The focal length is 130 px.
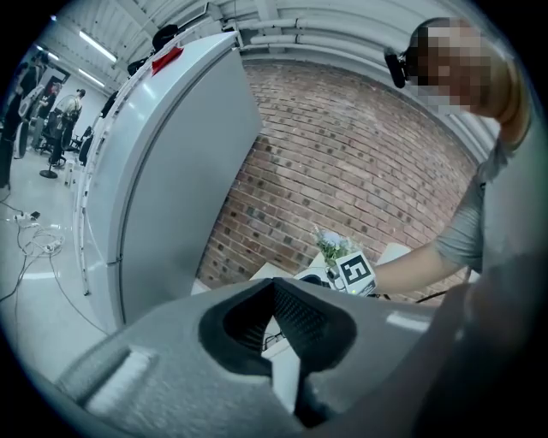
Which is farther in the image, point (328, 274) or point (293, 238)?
point (293, 238)

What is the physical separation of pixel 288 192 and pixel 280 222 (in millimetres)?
186

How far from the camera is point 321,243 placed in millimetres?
503

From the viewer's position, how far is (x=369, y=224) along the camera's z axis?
25.30 inches

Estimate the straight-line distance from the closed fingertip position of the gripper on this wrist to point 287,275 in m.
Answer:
0.652

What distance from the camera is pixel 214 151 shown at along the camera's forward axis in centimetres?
48.5

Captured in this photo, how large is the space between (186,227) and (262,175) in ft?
1.689

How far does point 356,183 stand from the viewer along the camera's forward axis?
2.192ft

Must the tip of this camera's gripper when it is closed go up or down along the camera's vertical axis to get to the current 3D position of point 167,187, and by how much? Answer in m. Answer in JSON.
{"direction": "up", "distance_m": 0.153}

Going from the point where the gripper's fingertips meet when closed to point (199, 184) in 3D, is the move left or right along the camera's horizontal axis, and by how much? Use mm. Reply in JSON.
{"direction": "left", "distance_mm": 323}

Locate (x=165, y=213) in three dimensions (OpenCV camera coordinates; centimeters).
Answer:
(-39.2, -1.5, 39.0)

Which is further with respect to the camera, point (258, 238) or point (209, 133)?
point (258, 238)

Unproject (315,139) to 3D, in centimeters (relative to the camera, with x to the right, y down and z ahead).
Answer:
(26.4, -49.4, 72.7)

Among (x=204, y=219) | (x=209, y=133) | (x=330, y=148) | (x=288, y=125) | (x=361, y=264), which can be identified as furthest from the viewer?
(x=288, y=125)

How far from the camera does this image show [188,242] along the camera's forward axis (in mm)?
575

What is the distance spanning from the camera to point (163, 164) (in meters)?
0.309

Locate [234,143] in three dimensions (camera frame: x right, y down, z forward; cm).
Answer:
(-19.4, -36.5, 56.9)

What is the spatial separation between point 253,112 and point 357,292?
83.4 centimetres

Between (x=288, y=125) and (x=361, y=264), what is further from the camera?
(x=288, y=125)

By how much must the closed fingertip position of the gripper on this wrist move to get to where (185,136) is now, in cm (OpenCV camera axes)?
(-29.4, -31.6, 21.9)

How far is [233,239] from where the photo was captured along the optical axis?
78.5 cm

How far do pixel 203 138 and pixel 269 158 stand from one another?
449 millimetres

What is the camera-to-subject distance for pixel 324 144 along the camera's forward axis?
2.348ft

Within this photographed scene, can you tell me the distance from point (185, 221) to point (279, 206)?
1.615ft

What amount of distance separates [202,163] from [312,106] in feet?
2.845

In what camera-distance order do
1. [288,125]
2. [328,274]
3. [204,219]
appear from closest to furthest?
[328,274] → [204,219] → [288,125]

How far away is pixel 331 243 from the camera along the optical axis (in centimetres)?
46.8
